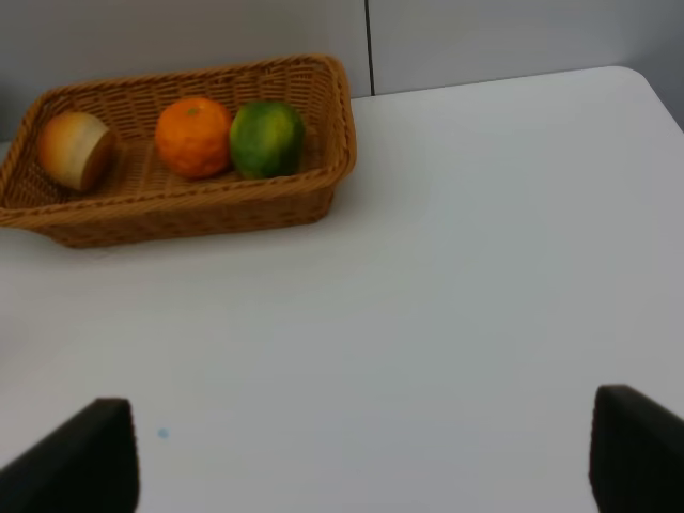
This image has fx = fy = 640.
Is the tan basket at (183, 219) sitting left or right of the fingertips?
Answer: Left, no doubt.
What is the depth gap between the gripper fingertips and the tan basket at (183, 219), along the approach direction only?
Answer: Roughly 409 millimetres ahead of the tips.
